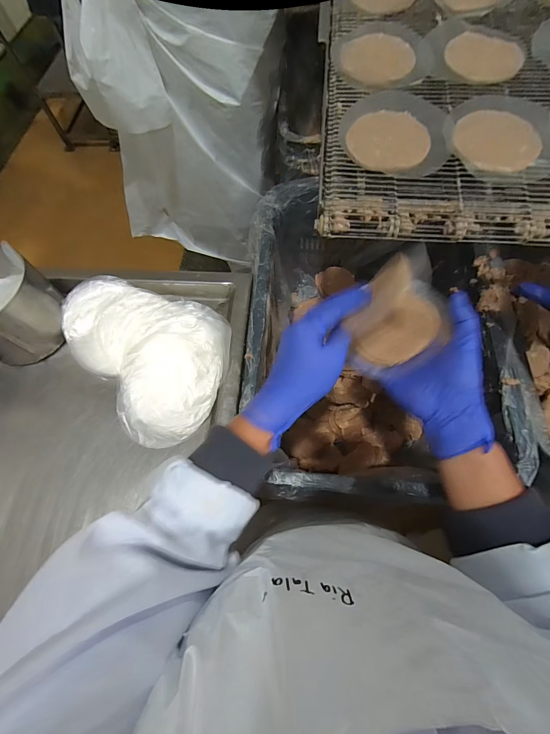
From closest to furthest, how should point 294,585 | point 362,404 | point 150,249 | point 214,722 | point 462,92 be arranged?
point 214,722 → point 294,585 → point 462,92 → point 362,404 → point 150,249

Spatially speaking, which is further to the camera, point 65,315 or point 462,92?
point 65,315

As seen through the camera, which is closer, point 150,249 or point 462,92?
point 462,92

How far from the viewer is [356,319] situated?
0.375 m

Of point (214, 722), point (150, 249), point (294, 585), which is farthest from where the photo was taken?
point (150, 249)

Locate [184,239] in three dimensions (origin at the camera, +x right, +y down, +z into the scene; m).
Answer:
(-0.276, -0.388, 0.975)

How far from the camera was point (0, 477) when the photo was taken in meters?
0.439

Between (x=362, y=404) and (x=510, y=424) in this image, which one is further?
(x=362, y=404)

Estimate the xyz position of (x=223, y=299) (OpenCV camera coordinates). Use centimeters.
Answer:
(-8.6, -11.3, 54.0)

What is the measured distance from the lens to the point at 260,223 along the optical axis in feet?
1.780

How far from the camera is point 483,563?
0.264m

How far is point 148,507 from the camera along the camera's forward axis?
27.2 centimetres

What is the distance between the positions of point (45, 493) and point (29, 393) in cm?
15.6

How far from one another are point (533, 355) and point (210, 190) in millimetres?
735

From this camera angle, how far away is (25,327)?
0.451 meters

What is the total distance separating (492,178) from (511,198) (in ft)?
0.093

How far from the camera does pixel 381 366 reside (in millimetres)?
353

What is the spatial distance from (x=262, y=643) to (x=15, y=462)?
0.451 metres

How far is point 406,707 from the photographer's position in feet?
0.366

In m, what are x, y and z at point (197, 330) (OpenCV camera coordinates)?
(-0.115, -0.054, 0.478)

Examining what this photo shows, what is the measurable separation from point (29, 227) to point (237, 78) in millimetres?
1593

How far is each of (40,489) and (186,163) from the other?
2.273 ft

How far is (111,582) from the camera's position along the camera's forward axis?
0.208 meters
